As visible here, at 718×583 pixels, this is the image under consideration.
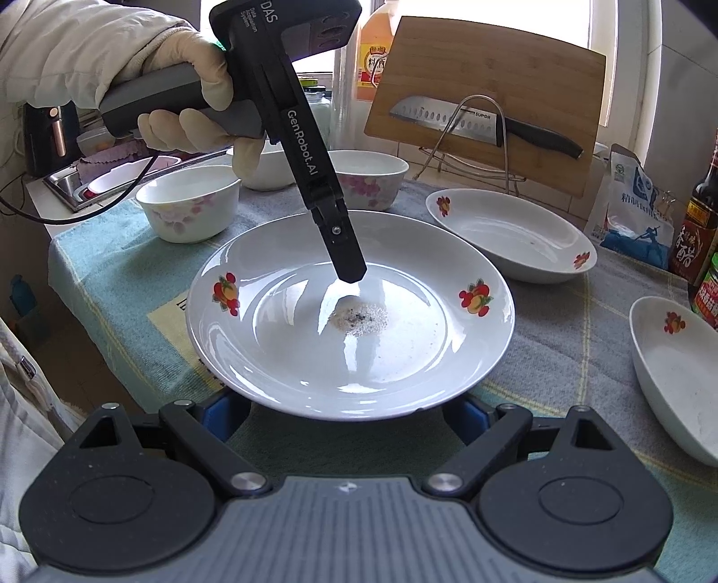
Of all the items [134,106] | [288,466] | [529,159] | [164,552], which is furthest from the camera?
[529,159]

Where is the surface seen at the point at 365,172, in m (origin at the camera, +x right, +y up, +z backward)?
(0.023, 0.160, -0.380)

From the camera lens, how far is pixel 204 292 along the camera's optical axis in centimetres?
16.0

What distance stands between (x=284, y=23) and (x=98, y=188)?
0.64 m

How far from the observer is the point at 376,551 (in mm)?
41

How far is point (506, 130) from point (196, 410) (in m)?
0.48

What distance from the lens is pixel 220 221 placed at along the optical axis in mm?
286

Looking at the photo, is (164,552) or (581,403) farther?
(581,403)

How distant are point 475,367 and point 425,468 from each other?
0.170ft

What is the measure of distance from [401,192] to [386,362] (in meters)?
0.32

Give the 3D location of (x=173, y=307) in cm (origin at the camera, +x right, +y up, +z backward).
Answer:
(-12.3, -0.1, -21.8)

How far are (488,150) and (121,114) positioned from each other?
1.442ft

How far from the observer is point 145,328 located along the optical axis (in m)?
0.20

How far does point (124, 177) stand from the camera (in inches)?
23.96

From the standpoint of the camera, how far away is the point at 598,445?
6.6 cm

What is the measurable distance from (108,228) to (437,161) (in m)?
0.53

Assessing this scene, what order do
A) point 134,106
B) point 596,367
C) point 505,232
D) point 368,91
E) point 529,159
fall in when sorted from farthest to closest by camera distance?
1. point 368,91
2. point 529,159
3. point 505,232
4. point 596,367
5. point 134,106

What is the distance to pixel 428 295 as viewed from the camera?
0.20 metres

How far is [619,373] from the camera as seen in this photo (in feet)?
0.59

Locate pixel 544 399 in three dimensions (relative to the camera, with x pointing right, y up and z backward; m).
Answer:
(0.116, -0.054, -0.166)

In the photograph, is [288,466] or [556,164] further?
[556,164]

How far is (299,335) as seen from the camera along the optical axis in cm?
17.2

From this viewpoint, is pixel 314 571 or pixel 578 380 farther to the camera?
pixel 578 380
